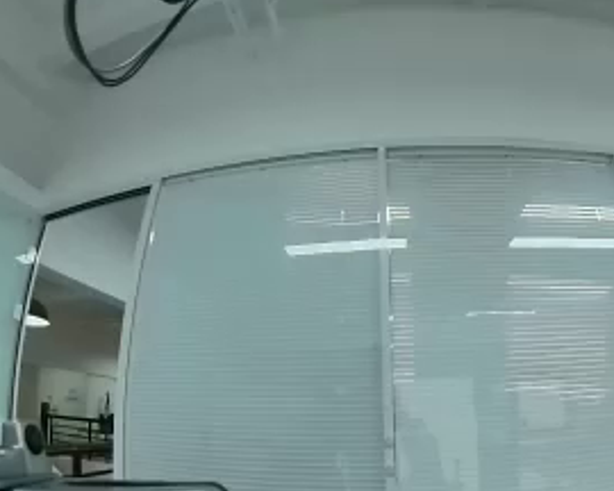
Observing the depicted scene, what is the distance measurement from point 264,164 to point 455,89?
38.90 inches

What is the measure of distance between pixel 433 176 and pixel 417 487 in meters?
1.239

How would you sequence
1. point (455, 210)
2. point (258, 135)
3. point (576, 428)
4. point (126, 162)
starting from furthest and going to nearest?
point (126, 162)
point (258, 135)
point (455, 210)
point (576, 428)

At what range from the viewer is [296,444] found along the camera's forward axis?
3.520 ft

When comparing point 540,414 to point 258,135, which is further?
point 258,135

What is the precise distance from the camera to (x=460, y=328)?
110.4 centimetres

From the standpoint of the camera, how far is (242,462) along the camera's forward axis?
1095 millimetres

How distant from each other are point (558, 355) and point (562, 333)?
0.297 ft

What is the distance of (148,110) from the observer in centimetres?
217.0

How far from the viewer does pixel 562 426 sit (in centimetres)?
83.4

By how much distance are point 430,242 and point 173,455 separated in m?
1.317

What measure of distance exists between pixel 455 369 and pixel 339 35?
6.467 ft

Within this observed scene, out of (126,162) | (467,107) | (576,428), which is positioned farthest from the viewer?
(126,162)

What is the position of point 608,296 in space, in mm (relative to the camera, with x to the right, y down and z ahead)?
(1133, 130, 982)

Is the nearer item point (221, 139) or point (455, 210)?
point (455, 210)

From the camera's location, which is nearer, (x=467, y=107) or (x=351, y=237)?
(x=351, y=237)

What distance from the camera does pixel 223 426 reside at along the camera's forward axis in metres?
1.176

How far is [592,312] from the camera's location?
977mm

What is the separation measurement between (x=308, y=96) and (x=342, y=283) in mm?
1049

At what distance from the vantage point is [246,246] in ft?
4.893

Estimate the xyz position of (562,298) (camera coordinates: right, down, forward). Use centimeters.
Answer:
(94.1, 15.4, 103.8)

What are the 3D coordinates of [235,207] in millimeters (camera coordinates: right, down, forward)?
(-319, -170, 1605)

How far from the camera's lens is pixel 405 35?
1889 mm
